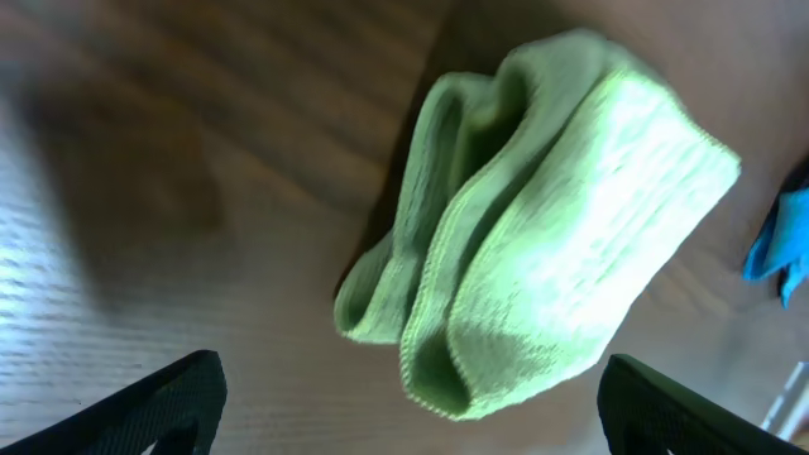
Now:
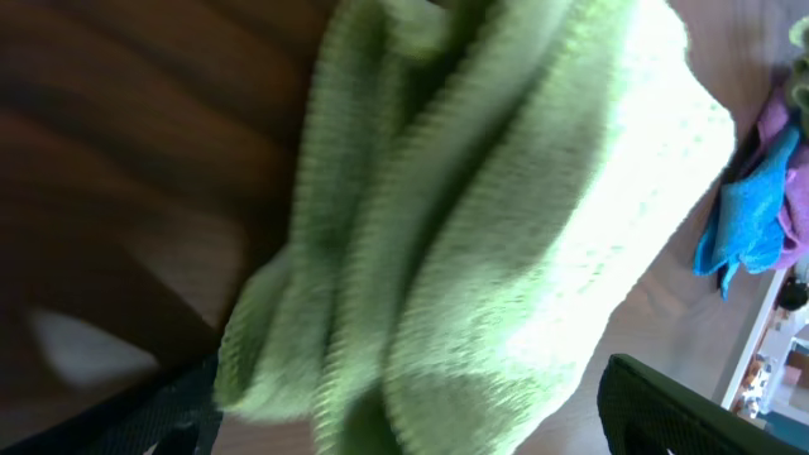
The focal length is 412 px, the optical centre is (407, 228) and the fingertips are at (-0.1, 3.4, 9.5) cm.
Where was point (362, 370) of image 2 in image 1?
[432, 319]
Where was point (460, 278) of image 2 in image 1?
[501, 264]
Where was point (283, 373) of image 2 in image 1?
[380, 315]
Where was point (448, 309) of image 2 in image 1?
[492, 283]
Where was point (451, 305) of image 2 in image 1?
[494, 282]
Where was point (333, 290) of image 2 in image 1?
[418, 265]
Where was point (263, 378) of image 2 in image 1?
[367, 316]
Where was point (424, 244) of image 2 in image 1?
[479, 240]
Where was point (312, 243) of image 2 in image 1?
[406, 234]
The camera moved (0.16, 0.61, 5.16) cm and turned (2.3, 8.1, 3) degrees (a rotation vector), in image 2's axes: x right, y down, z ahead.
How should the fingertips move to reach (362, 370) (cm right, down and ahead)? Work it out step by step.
Match in image 1: (432, 319)
Lens distortion: small
Corrected for the turn = (432, 319) rotated by (-2.3, -8.1, -3) degrees = (379, 337)
Disparity in y = 337 - 370 = -33 px
Pixels from centre = 337 - 228 = 109 px
Depth = (focal length * move down - pixels from centre * move ahead) / disparity = (412 * 0.61 - 109 * 5.16) / (-33) = (251.32 - 562.44) / (-33) = -311.12 / (-33) = 9.4 cm
Right of the camera = (x - centre x) * depth / focal length = (362 - 407) * 9.4 / 412 = -1.0 cm
Down from the camera = (y - centre y) * depth / focal length = (370 - 228) * 9.4 / 412 = 3.2 cm
Offset = (right, down, depth) - fingertips = (-1.0, 3.2, 9.4) - (-0.1, 3.4, 9.5) = (-0.9, -0.2, -0.1) cm
Would the fingertips close on that exact spot? yes
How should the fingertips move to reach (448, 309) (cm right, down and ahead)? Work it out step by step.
Match in image 1: (492, 283)
Lens distortion: small, but the parallax is too slight for a reliable depth
Depth by eye ~ 9.3 cm
Right of the camera = (x - centre x) * depth / focal length = (448 - 407) * 9.3 / 412 = 0.9 cm
Down from the camera = (y - centre y) * depth / focal length = (309 - 228) * 9.3 / 412 = 1.8 cm
Offset = (right, down, depth) - fingertips = (0.9, 1.8, 9.3) - (-0.1, 3.4, 9.5) = (1.0, -1.6, -0.2) cm
Would the fingertips close on that exact spot? maybe
